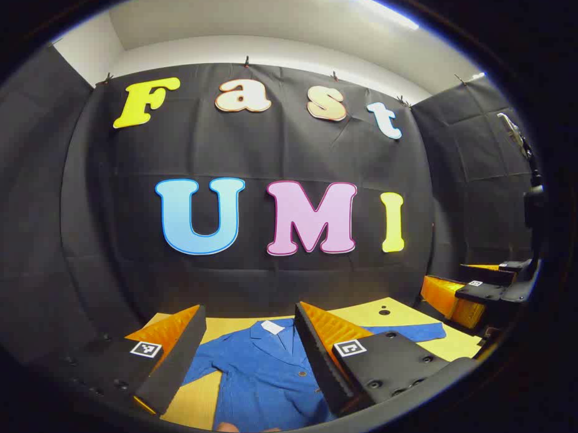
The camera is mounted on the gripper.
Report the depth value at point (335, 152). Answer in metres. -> 0.764
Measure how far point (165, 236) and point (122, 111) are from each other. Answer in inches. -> 27.3
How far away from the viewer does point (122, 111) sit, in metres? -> 0.538
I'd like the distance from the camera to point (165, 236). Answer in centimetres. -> 61.8
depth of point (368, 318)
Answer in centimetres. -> 71.1
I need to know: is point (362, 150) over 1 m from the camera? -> No.
